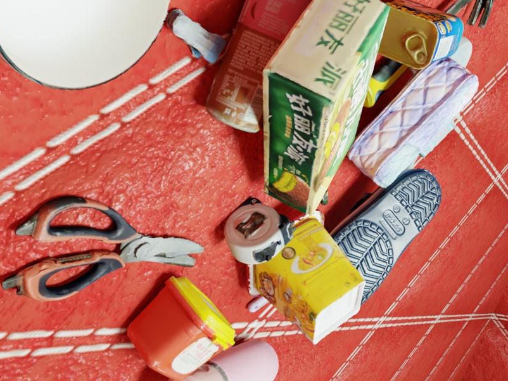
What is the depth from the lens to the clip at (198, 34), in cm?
47.4
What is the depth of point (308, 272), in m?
0.65
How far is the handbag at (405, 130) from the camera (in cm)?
78.5
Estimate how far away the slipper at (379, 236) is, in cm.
85.8
